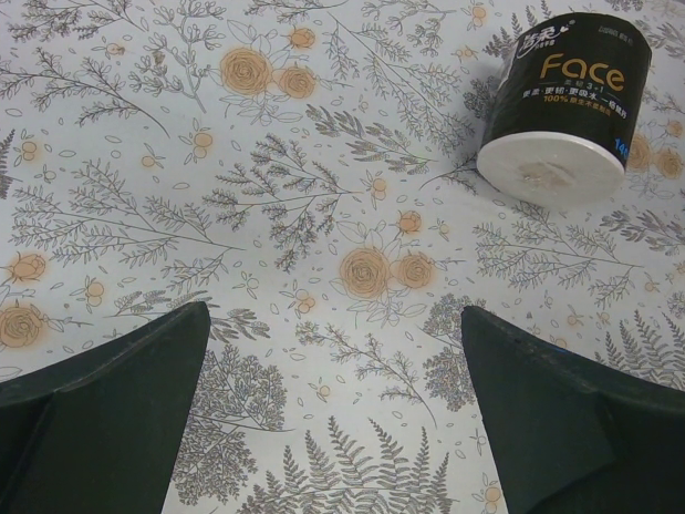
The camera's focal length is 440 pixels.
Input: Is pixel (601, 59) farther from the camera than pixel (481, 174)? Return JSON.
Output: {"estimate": false}
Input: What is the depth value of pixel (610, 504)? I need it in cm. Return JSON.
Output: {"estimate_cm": 7.1}
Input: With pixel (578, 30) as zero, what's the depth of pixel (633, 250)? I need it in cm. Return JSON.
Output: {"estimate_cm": 9.4}
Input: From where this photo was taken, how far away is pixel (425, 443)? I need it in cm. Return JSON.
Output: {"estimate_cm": 32.6}
